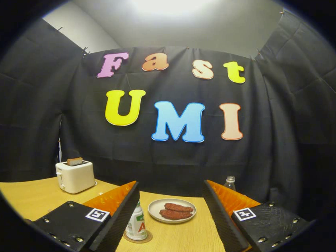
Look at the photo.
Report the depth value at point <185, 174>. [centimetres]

Its depth is about 72.5 centimetres.

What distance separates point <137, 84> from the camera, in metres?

Depth: 0.838 metres.

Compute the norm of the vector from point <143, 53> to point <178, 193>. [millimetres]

About 1191 millimetres.

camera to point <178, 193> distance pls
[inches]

Around 27.9 inches.

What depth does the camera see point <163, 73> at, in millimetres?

837 millimetres, roughly.

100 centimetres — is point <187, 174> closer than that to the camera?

Yes

